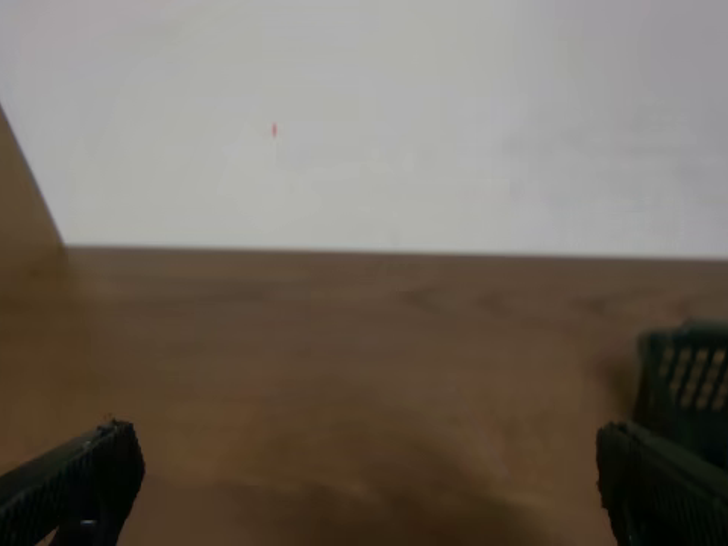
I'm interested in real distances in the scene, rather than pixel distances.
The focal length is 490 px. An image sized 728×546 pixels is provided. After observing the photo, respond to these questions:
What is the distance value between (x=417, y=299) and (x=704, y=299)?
31.6 cm

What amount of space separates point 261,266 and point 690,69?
1.726ft

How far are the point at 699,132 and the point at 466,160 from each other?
0.804ft

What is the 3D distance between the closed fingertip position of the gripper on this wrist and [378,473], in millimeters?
317

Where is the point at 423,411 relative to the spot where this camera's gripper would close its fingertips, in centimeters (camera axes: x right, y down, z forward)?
(5.4, 8.8, 33.9)

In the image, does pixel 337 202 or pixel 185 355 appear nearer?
pixel 185 355

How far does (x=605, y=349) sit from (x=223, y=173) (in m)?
0.487

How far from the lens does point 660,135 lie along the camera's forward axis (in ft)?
1.729

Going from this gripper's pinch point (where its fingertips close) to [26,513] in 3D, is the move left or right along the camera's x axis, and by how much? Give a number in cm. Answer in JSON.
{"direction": "left", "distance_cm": 4.5}

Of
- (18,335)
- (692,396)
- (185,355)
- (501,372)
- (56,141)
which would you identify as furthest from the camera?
(56,141)

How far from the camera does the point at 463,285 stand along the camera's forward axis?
58.8 cm

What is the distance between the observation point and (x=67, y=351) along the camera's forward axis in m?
0.529

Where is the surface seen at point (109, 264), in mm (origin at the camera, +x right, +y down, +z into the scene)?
(-351, -12, 676)

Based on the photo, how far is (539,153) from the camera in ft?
1.827

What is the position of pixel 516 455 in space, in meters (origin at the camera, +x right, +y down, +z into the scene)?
(0.122, 0.146, 0.393)

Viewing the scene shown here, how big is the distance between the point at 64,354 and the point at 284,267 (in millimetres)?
266

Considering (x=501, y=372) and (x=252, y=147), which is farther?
(x=252, y=147)

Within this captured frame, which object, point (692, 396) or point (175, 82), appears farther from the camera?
point (175, 82)

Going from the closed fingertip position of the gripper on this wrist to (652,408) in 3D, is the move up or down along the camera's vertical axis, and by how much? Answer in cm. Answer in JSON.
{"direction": "down", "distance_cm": 6.5}

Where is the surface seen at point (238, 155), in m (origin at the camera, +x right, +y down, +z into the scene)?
(-0.156, -0.146, 0.613)

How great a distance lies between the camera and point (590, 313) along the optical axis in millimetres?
531

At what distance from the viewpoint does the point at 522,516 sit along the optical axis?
351 millimetres

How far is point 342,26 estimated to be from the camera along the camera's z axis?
0.516 m

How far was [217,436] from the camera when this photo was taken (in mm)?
425

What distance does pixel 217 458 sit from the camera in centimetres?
40.6

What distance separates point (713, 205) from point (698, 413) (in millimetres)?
282

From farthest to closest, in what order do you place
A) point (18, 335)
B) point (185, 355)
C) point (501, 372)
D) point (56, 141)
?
point (56, 141) → point (18, 335) → point (185, 355) → point (501, 372)
